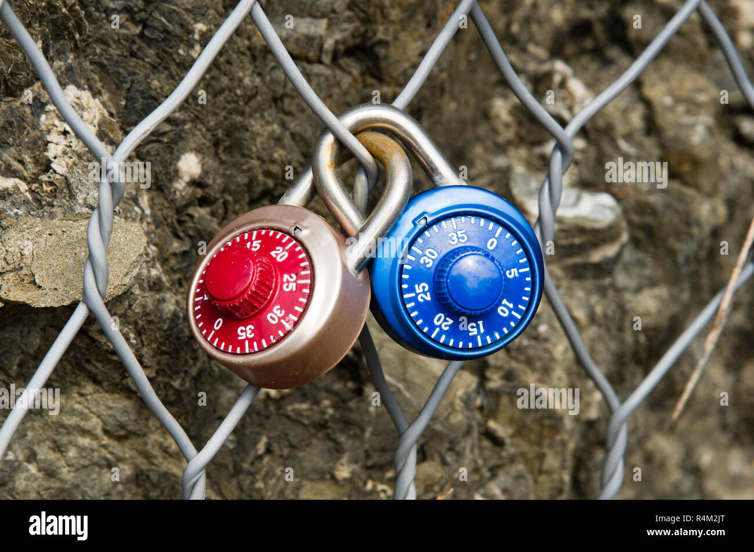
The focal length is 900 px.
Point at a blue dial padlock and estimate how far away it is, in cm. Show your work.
Pixel: (448, 256)
Edge pixels: (366, 105), (497, 349)
Span in the image = √((497 − 366)² + (349 − 105)²) = 277 px
Real span ≈ 7.9 cm
Depth = focal length × real span ÷ span in the image = 900 × 7.9 ÷ 277 = 25.7 cm
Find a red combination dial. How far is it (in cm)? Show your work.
Pixel: (253, 291)
Edge pixels: (211, 344), (293, 238)
Span in the image = √((293 − 211)² + (344 − 238)²) = 134 px
Real span ≈ 3.6 cm
Depth = focal length × real span ÷ span in the image = 900 × 3.6 ÷ 134 = 24.2 cm
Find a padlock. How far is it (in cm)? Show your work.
Pixel: (290, 285)
Edge pixels: (220, 362), (406, 156)
Span in the image = √((406 − 220)² + (362 − 156)²) = 278 px
Real span ≈ 7.6 cm
Depth = focal length × real span ÷ span in the image = 900 × 7.6 ÷ 278 = 24.6 cm
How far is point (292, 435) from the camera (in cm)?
33.0
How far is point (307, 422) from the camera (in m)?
0.330
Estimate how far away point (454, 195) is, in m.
0.259
